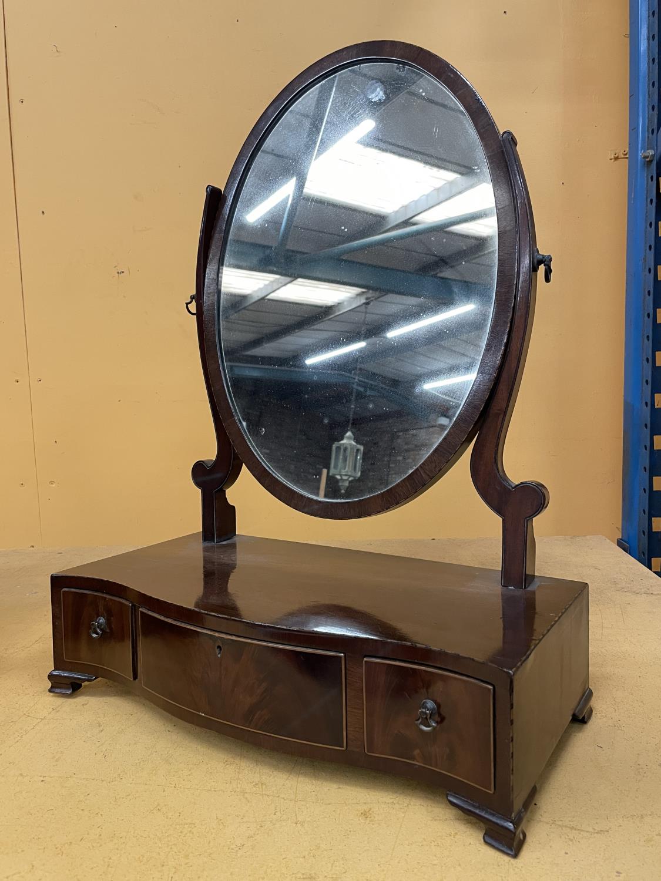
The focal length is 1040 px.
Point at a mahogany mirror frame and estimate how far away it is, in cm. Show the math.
Position in the image: (492, 362)
Opposite edges: (377, 40), (399, 503)
Size in pixels = sqrt((399 - 377)^2 + (503 - 40)^2) = 464 px
Physical size: about 36.9 cm
Depth = focal length * physical size / size in pixels = 1040 * 36.9 / 464 = 82.7 cm
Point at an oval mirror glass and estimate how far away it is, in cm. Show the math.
Position in the image: (359, 279)
Opposite edges: (327, 498), (391, 64)
Size in pixels = sqrt((391 - 327)^2 + (498 - 64)^2) = 439 px
Physical size: about 37.2 cm
Depth = focal length * physical size / size in pixels = 1040 * 37.2 / 439 = 88.1 cm
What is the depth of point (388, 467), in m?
0.853
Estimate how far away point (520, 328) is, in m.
0.801
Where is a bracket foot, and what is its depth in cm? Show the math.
Position in the image: (497, 823)
Opposite edges: (448, 797), (524, 837)
Size in pixels = sqrt((524 - 448)^2 + (837 - 797)^2) = 86 px
Physical size: about 5.9 cm
Depth = focal length * physical size / size in pixels = 1040 * 5.9 / 86 = 71.3 cm
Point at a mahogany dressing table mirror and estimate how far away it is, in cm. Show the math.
Position in the image: (357, 430)
Opposite edges: (345, 757), (382, 41)
Size in pixels = sqrt((382 - 345)^2 + (757 - 41)^2) = 717 px
Physical size: about 58.5 cm
Depth = focal length * physical size / size in pixels = 1040 * 58.5 / 717 = 84.9 cm
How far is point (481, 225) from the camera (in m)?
0.824
